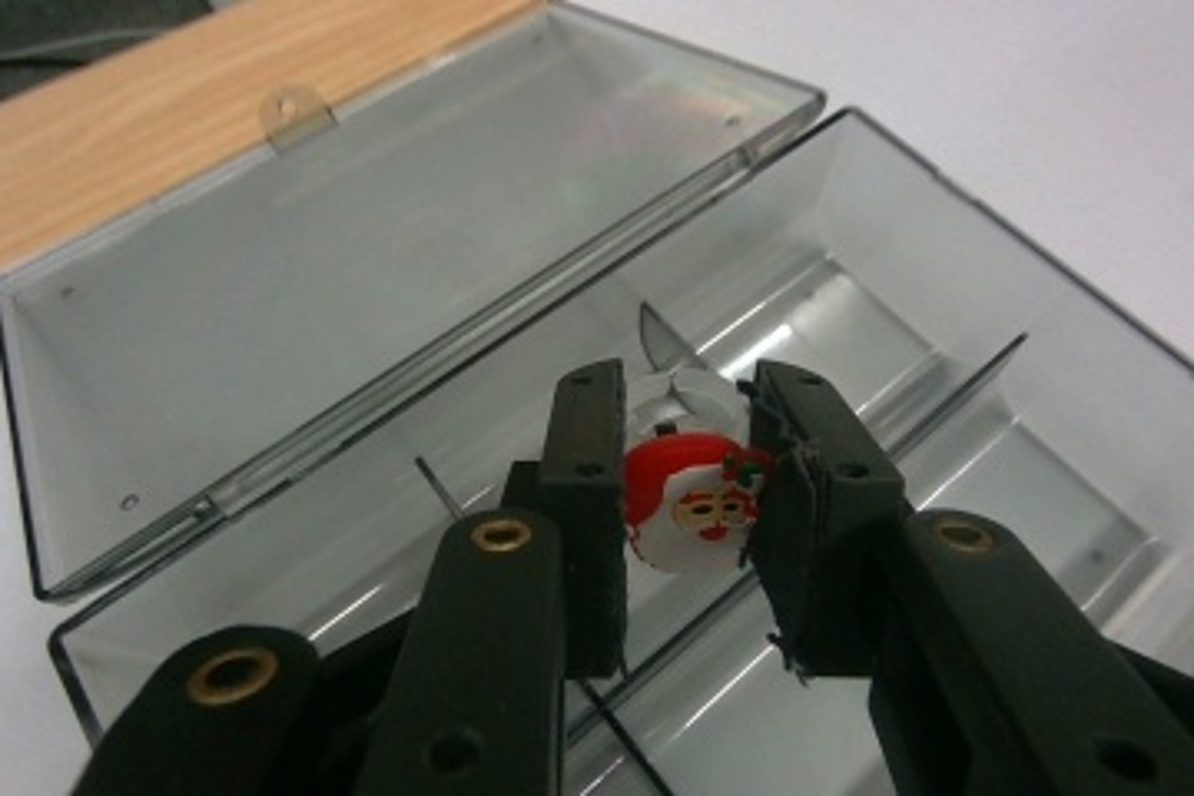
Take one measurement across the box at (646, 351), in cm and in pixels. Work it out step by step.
Real size ≈ 25.3 cm
Edge pixels: (12, 390), (1135, 322)
Size in pixels = √((1135 − 12)² + (390 − 322)²) = 1125 px
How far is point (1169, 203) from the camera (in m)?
0.203
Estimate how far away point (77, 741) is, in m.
0.145
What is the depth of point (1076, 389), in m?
0.152
